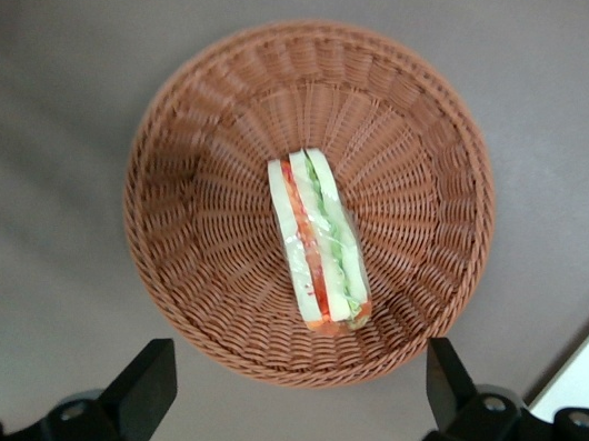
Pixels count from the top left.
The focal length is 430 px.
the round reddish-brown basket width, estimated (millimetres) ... 288
